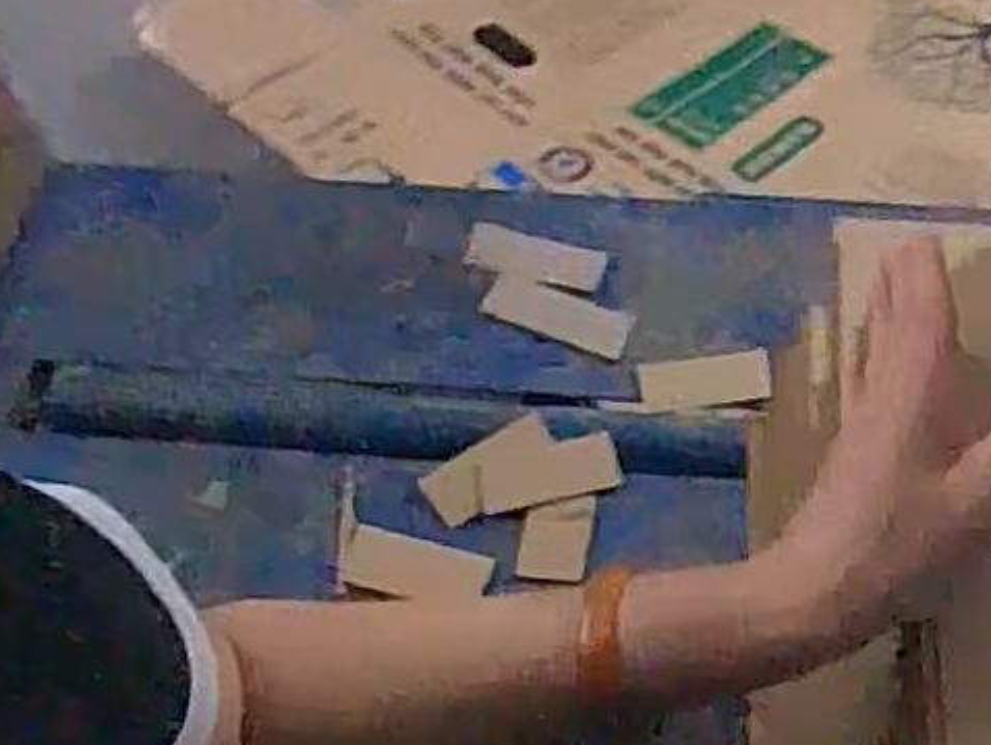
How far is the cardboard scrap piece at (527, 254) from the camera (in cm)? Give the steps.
Opposite edges: (467, 242), (603, 278)
Actual size: about 8.9 cm
Size in pixels = sqrt((603 - 467)^2 + (278 - 242)^2) = 141 px
Focal length: about 1280 px
Distance = focal length * actual size / size in pixels = 1280 * 8.9 / 141 = 80.8 cm
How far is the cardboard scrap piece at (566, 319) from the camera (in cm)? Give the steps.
Opposite edges: (486, 291), (627, 344)
Actual size: about 9.2 cm
Size in pixels = sqrt((627 - 486)^2 + (344 - 291)^2) = 151 px
Distance = focal length * actual size / size in pixels = 1280 * 9.2 / 151 = 78.0 cm
